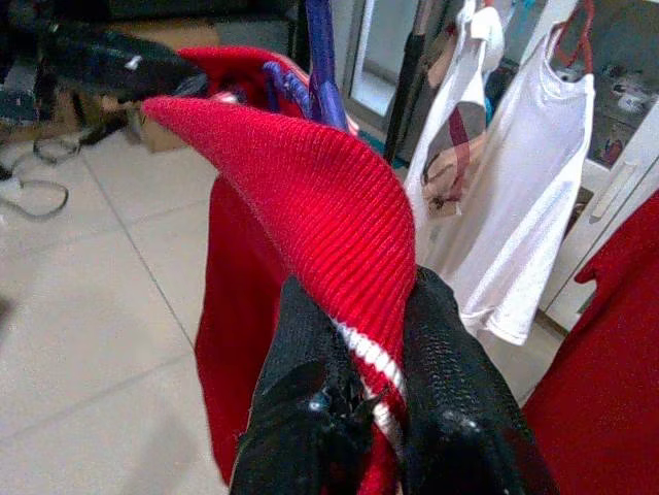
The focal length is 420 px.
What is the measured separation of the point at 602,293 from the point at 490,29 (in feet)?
1.34

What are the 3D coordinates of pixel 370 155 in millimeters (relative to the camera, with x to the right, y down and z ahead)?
(6, -14, 66)

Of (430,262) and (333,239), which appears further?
(430,262)

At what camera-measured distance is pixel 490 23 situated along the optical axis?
0.60 m

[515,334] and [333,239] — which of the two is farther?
[515,334]

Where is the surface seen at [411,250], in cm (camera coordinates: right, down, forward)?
(1.3, 0.1, 6.7)

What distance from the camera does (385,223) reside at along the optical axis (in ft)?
0.21

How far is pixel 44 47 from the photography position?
21.3 cm

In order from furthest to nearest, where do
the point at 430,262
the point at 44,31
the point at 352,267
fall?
the point at 430,262
the point at 44,31
the point at 352,267

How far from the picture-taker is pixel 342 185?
67 millimetres

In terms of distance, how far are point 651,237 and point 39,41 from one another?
66.4cm

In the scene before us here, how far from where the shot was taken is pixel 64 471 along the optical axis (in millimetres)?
783

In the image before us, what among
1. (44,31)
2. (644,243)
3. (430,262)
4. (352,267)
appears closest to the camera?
(352,267)

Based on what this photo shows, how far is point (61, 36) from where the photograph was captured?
0.702 feet

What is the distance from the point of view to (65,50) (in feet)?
0.70

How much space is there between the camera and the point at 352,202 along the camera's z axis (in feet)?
0.22

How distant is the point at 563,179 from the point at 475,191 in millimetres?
158

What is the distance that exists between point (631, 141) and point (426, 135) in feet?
1.85

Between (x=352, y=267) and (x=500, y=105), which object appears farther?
(x=500, y=105)

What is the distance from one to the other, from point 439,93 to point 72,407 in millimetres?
937

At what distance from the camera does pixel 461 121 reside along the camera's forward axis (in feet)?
1.95

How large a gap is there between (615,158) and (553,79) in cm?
48.3

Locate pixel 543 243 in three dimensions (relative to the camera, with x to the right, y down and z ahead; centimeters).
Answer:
(27.1, -0.1, 52.8)
